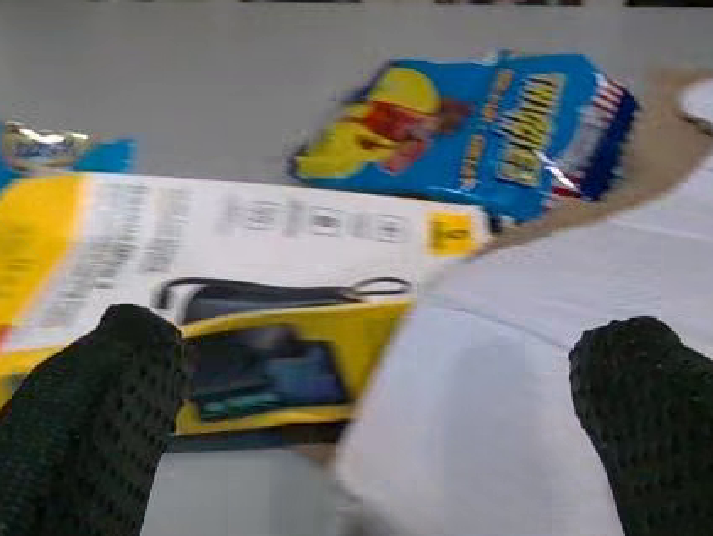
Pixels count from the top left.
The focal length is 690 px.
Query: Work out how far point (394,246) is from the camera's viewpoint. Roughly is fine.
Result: ~9 in
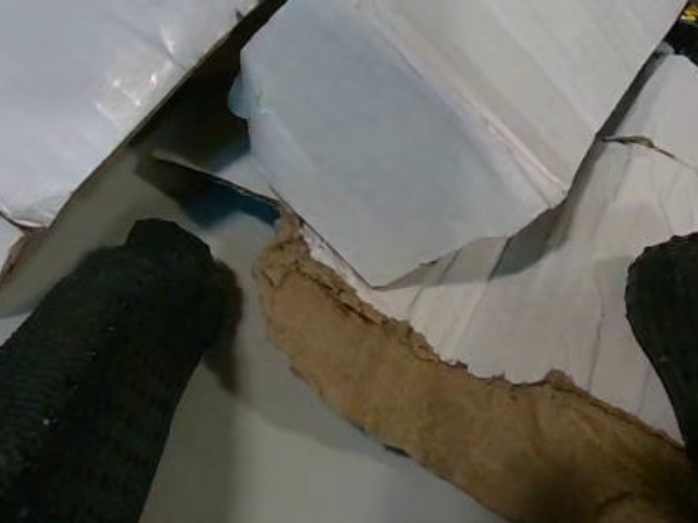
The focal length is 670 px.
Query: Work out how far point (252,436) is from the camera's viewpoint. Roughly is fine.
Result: ~4 in
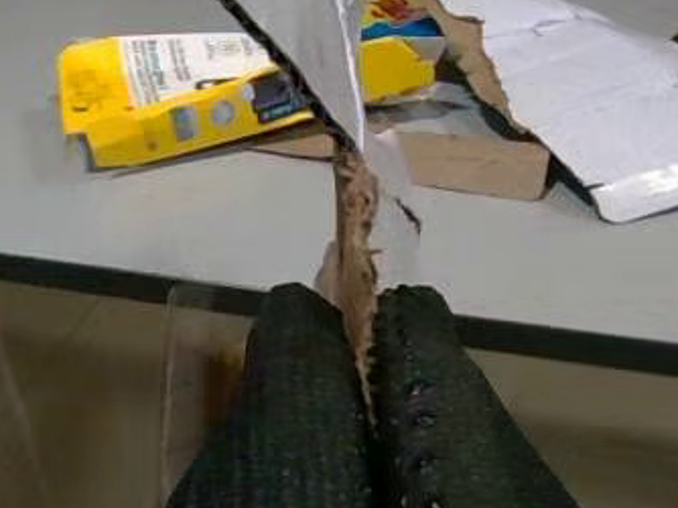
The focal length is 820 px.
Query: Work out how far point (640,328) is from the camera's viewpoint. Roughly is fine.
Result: ~13 in
